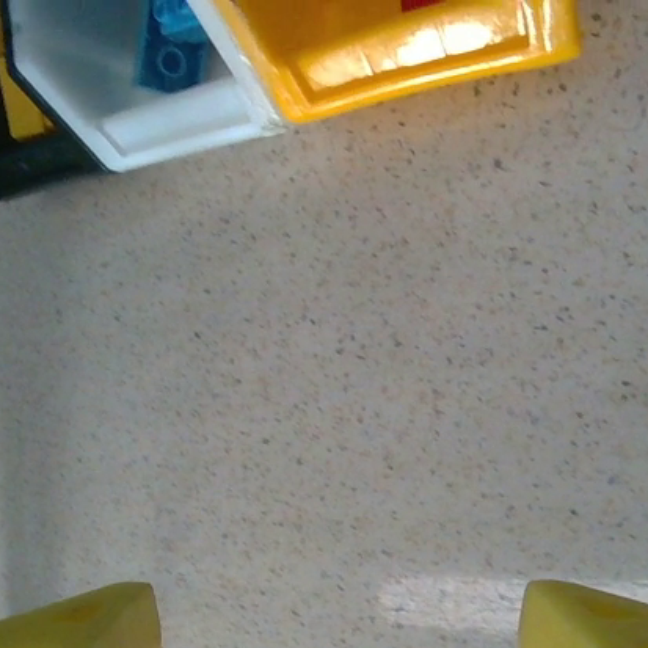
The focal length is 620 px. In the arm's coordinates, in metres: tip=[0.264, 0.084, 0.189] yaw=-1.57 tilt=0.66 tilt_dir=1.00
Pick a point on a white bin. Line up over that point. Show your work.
White bin: at (72, 46)
Where the gripper would land: (585, 421)
Offset right in the picture ≈ -0.231 m
Offset up in the picture ≈ 0.175 m
Picture right, in the arm's axes = (cos(yaw), sin(yaw)) = (cos(-1.57), sin(-1.57)) = (0.001, -1.000)
Picture up, in the arm's axes = (-sin(yaw), cos(yaw)) = (1.000, 0.001)
Move = offset right × picture right + offset up × picture up = -0.231 × (0.001, -1.000) + 0.175 × (1.000, 0.001) = (0.175, 0.231) m
Goal = tip + move = (0.264, 0.084) + (0.175, 0.231) = (0.439, 0.315) m
Distance to move = √(0.175² + 0.231²) = 0.290 m
Lined up to begin with (within 0.02 m)? 0.290 ≥ 0.02, so no
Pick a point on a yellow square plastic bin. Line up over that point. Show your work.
Yellow square plastic bin: at (328, 55)
Where the gripper would land: (585, 421)
Offset right in the picture ≈ -0.088 m
Offset up in the picture ≈ 0.142 m
Picture right, in the arm's axes = (cos(yaw), sin(yaw)) = (cos(-1.57), sin(-1.57)) = (0.001, -1.000)
Picture up, in the arm's axes = (-sin(yaw), cos(yaw)) = (1.000, 0.001)
Move = offset right × picture right + offset up × picture up = -0.088 × (0.001, -1.000) + 0.142 × (1.000, 0.001) = (0.142, 0.088) m
Goal = tip + move = (0.264, 0.084) + (0.142, 0.088) = (0.406, 0.172) m
Distance to move = √(0.142² + 0.088²) = 0.167 m
Lined up to begin with (within 0.02 m)? 0.167 ≥ 0.02, so no
